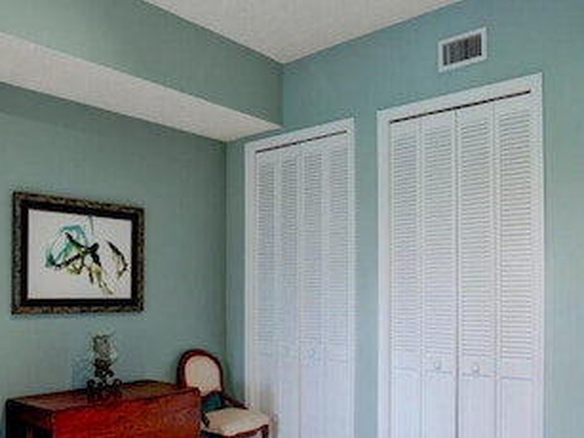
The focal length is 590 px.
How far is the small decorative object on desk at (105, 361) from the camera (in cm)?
369.9
